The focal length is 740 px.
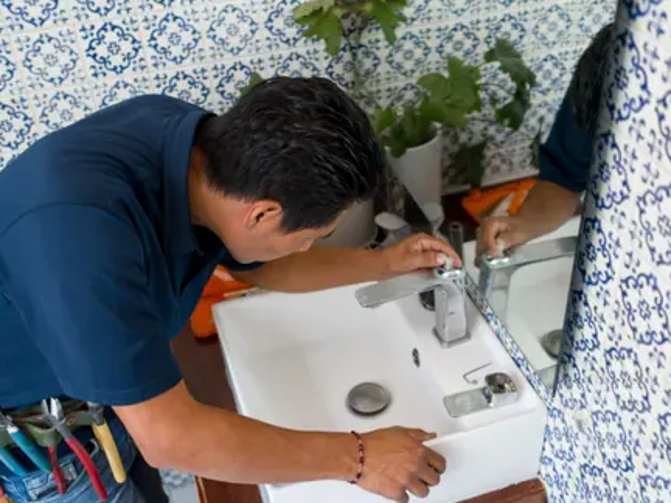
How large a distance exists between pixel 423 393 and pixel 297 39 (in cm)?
75

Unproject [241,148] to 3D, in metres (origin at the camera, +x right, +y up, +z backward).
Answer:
(-0.11, 0.12, -0.88)

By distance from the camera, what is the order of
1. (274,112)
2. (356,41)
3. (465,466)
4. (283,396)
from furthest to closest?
(356,41)
(283,396)
(465,466)
(274,112)

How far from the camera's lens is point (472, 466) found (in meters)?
1.07

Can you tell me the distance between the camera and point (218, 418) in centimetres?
90

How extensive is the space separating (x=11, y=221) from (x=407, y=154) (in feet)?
2.50

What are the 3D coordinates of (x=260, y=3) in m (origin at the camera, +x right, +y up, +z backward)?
(-0.14, 0.48, -1.43)

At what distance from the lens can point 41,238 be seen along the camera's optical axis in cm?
77

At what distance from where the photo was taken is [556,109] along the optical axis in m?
0.91

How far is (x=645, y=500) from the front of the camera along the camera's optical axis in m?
0.85

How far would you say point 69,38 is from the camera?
1.39 m

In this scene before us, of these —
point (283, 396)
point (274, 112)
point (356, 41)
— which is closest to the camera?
point (274, 112)

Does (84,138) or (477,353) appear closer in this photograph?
(84,138)

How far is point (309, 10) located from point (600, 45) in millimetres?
741

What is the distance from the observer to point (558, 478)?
1095mm

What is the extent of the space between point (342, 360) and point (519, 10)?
2.17 feet

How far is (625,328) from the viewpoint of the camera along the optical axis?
0.81 m

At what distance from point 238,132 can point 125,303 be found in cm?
25

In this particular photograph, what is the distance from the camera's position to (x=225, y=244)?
101cm

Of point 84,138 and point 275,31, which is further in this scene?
point 275,31

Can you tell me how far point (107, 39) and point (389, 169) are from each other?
1.91ft

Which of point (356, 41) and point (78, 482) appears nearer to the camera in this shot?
point (78, 482)

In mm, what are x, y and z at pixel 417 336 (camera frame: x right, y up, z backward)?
(142, -147, -1276)
